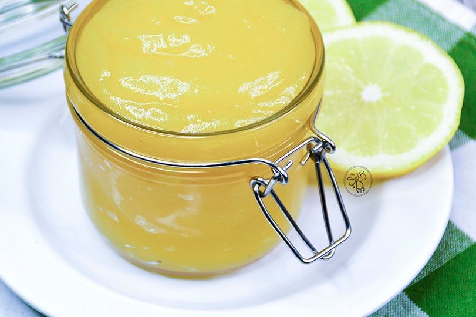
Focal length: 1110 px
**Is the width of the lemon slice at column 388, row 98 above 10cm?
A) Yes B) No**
B

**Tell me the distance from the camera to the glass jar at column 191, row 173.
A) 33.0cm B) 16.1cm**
A

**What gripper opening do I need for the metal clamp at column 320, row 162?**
2.6cm

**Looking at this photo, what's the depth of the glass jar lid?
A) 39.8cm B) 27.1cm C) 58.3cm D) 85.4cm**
A

